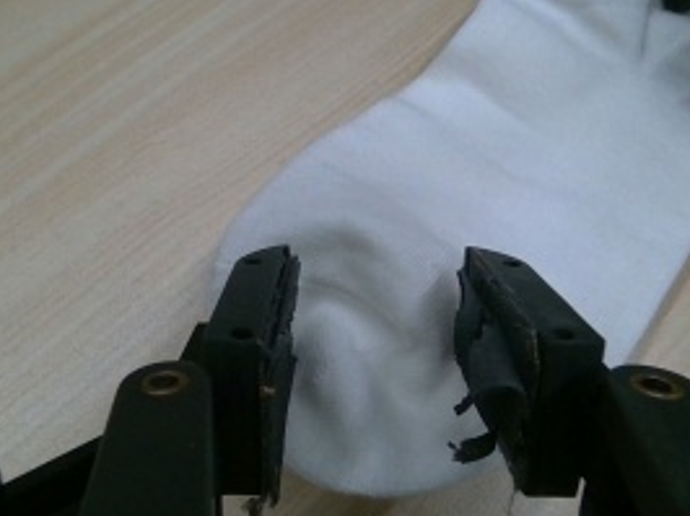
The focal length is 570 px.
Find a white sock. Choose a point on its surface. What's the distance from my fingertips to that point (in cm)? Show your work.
Where the fingertips would meet: pixel (377, 304), depth ≈ 11.4 cm
White sock: pixel (553, 154), depth ≈ 14.0 cm
Ahead = object depth − fingertip depth = 14.0 − 11.4 = 2.6 cm
Right of the fingertips ≈ 4.6 cm
Down from the fingertips ≈ -3.6 cm
Distance = √(ahead² + right² + down²) = √(2.6² + 4.6² + (-3.6)²) = 6.4 cm
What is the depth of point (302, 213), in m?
0.11
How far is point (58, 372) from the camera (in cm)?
11.8
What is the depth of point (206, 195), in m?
0.14
